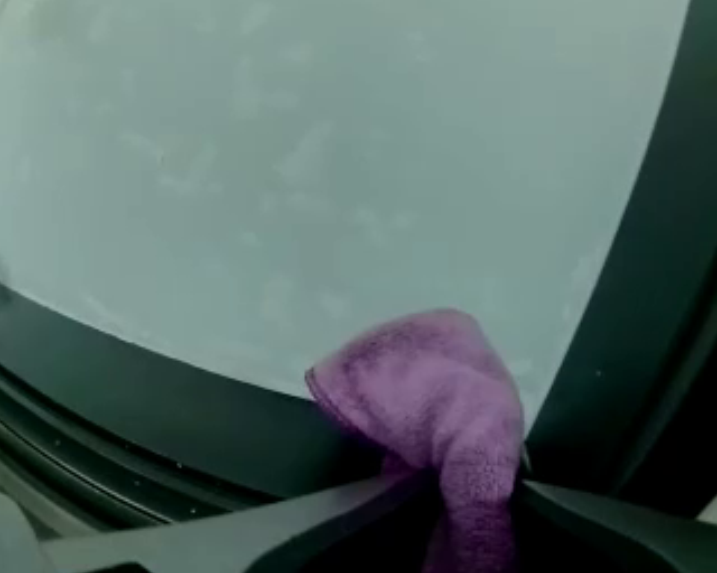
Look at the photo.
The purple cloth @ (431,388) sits 4 inches from the camera.
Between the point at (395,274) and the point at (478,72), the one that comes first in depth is the point at (478,72).
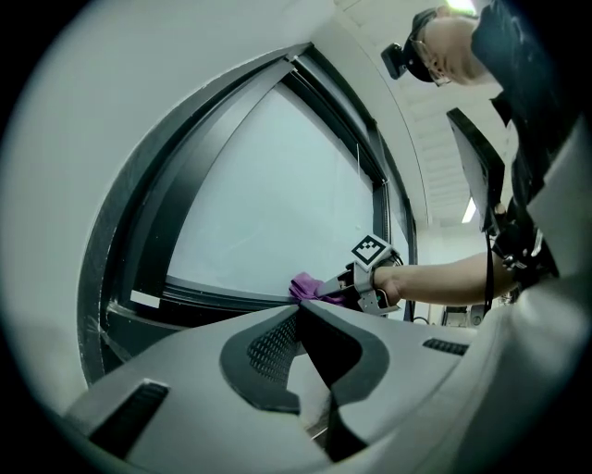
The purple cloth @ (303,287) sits 13 inches from the camera.
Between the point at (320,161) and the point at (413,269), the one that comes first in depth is the point at (413,269).
